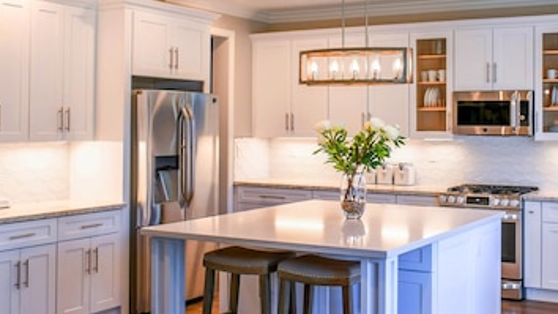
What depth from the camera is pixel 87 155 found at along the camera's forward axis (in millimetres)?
6145

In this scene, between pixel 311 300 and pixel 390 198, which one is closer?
pixel 311 300

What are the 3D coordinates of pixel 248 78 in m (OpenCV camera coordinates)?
(-0.30, -0.78, 7.86)

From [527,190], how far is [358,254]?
340 cm

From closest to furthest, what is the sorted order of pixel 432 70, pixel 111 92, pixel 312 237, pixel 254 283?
1. pixel 312 237
2. pixel 254 283
3. pixel 111 92
4. pixel 432 70

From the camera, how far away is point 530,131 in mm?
6445

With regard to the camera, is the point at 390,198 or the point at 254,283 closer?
the point at 254,283

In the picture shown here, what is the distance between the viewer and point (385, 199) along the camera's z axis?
6841mm

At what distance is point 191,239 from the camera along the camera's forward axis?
13.6ft

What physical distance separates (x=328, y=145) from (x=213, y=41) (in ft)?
11.4

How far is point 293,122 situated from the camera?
7720 millimetres

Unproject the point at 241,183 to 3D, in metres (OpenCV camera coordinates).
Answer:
(-0.35, 0.26, 7.66)

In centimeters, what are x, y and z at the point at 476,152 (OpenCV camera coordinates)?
(181, -4, 706)

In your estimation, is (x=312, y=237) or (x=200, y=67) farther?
(x=200, y=67)

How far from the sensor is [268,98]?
7833mm

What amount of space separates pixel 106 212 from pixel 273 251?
72.3 inches

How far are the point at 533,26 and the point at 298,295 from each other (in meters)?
3.24

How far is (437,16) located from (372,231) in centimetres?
358

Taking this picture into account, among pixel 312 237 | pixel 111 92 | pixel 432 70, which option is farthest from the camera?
pixel 432 70

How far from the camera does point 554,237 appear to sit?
6087mm

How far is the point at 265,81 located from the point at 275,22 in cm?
70

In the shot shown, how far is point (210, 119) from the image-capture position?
645 centimetres

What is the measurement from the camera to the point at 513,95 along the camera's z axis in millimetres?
6481
